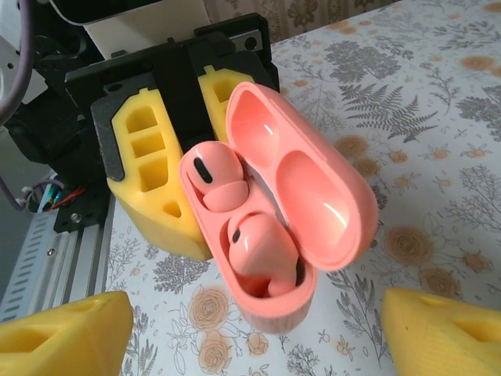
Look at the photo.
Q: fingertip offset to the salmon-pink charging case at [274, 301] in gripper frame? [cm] Right: 0.4 centimetres, up: 1.9 centimetres, back: 1.7 centimetres.
